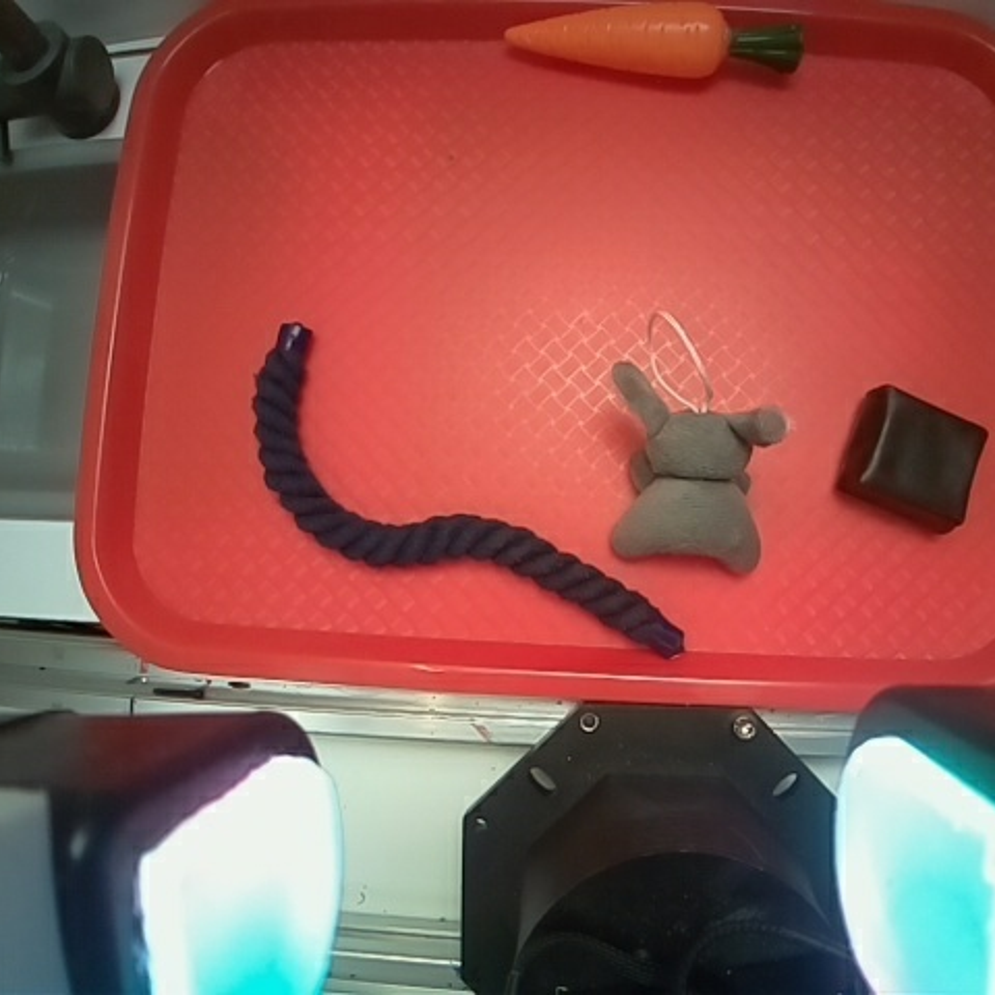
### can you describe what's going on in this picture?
a red textured tray holds a toy carrot, a dark twisted rope, a small grey plush with a string loop, and a dark block. the gripper's two fingers show at the bottom corners, with a black mount between them. nothing is being held right now.

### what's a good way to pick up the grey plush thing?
gently pinch its body

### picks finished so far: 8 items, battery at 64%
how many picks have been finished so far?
8 items have been picked so far.

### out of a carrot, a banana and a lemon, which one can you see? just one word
carrot

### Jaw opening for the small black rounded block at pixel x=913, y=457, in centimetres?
5.1

